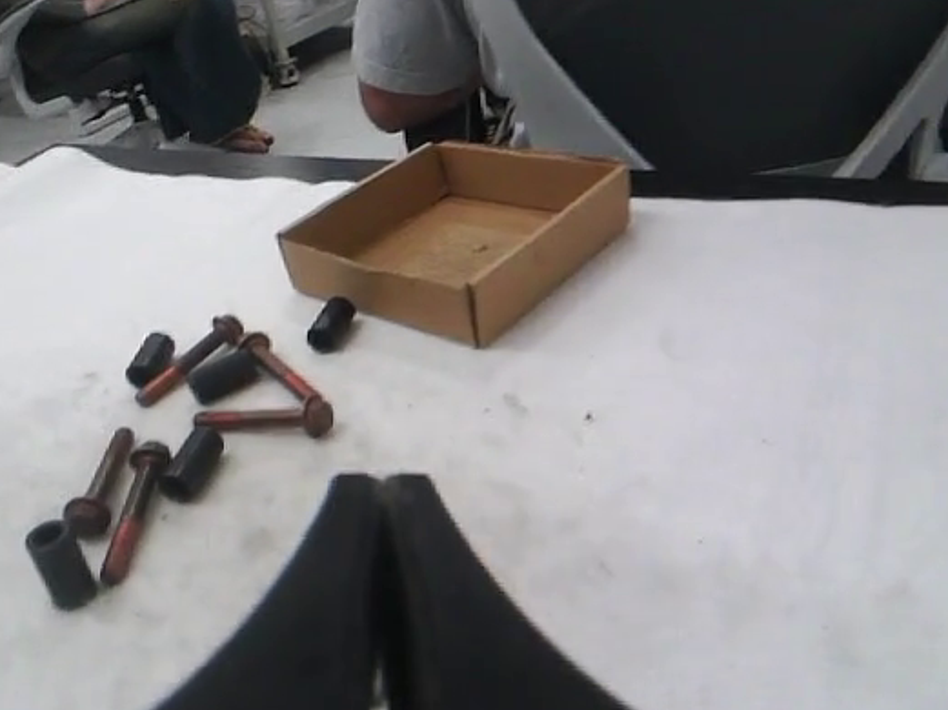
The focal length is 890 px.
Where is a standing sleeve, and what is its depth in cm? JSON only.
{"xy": [60, 563], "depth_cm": 34.9}
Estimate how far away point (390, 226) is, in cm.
60.2
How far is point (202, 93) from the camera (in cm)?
287.5
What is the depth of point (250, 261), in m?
0.59
